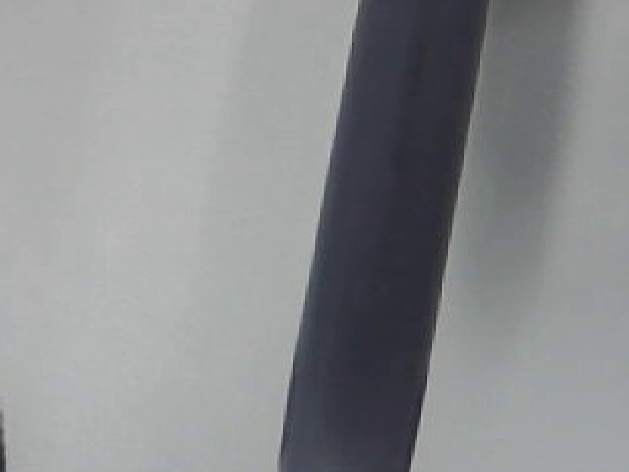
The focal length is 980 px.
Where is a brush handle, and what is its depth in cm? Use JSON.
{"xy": [372, 297], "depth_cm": 19.5}
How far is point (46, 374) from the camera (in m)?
0.34
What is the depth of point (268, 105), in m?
0.33
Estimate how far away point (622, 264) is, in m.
0.33
